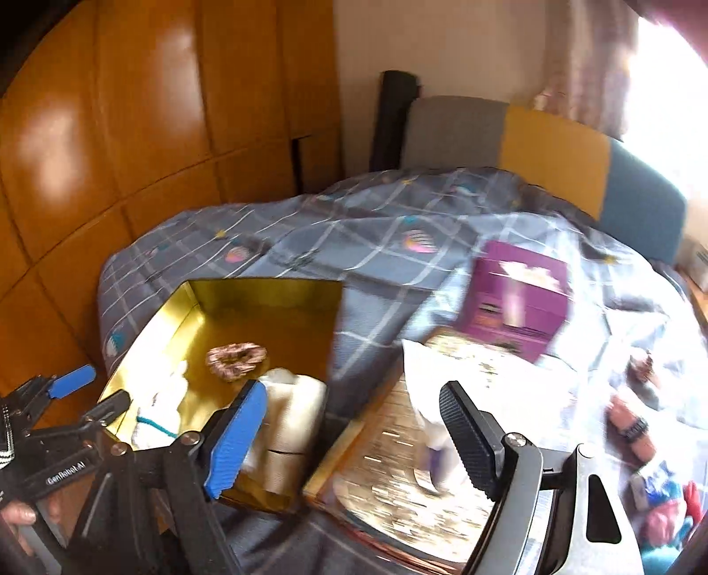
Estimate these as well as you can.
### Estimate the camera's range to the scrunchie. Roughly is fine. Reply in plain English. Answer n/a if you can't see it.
The depth of the scrunchie is 31 centimetres.

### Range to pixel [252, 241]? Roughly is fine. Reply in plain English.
From the look of it, pixel [252, 241] is 54 centimetres from the camera.

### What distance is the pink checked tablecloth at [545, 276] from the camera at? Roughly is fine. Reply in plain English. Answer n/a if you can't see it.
n/a

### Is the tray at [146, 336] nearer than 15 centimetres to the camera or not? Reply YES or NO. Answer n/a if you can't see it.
NO

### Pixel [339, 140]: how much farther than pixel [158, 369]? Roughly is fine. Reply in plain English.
The depth of pixel [339, 140] exceeds that of pixel [158, 369] by 94 centimetres.

